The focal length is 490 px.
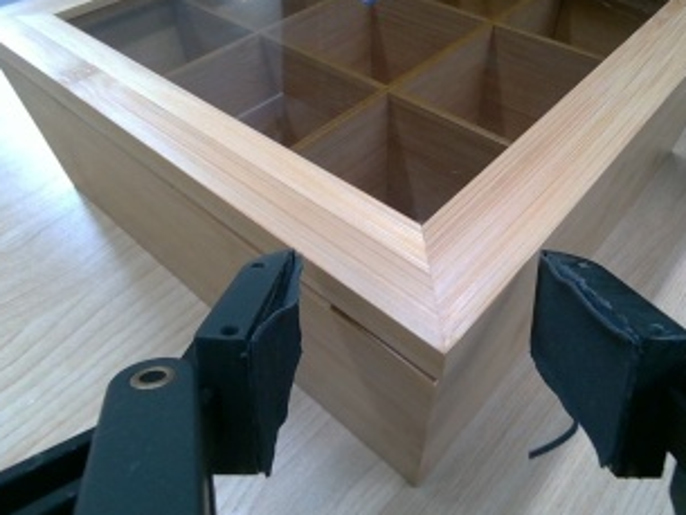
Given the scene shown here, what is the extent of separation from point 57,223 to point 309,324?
18.2 cm

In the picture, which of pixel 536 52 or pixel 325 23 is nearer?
pixel 536 52

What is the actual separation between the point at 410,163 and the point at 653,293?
0.12 meters

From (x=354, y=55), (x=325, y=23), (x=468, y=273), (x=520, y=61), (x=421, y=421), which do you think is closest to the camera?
(x=468, y=273)

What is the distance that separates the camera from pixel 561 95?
0.653 feet

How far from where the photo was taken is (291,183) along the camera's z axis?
0.383ft

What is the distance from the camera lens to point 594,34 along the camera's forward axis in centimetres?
23.8

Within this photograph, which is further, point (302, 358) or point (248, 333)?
point (302, 358)

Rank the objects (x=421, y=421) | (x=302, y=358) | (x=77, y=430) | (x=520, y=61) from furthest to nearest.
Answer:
(x=520, y=61), (x=77, y=430), (x=302, y=358), (x=421, y=421)

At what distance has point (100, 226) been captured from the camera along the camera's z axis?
24.5 centimetres

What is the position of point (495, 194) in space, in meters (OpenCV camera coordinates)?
(0.035, -0.014, 0.109)

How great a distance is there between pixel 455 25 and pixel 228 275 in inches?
5.96

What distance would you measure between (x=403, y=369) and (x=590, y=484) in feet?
0.34

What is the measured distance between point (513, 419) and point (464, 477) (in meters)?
0.03

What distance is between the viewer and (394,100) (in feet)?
0.57

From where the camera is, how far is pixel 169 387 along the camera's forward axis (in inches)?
2.50

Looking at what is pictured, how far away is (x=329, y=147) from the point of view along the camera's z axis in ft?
0.54

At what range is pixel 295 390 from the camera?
182 mm

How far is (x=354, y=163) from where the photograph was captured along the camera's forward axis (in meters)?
0.18

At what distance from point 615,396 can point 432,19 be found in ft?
0.67

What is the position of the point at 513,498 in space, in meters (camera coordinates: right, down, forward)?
(0.055, 0.077, 0.152)

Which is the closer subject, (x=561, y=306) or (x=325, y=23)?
(x=561, y=306)

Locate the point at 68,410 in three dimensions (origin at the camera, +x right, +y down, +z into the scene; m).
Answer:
(-0.099, 0.056, 0.183)
